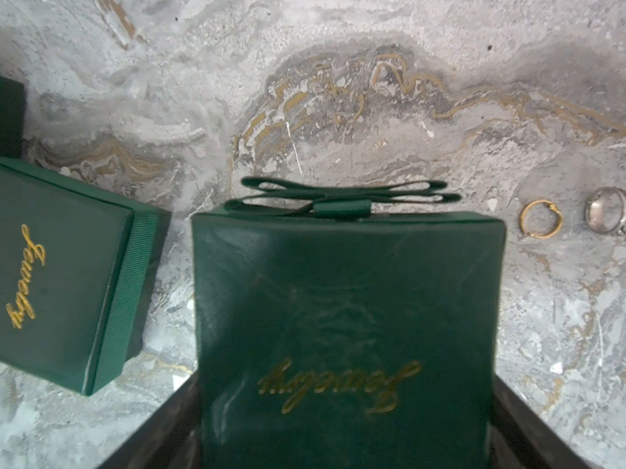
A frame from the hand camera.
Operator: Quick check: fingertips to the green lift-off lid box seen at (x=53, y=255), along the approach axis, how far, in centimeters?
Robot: 5.1
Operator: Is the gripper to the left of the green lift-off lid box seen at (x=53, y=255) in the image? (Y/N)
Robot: N
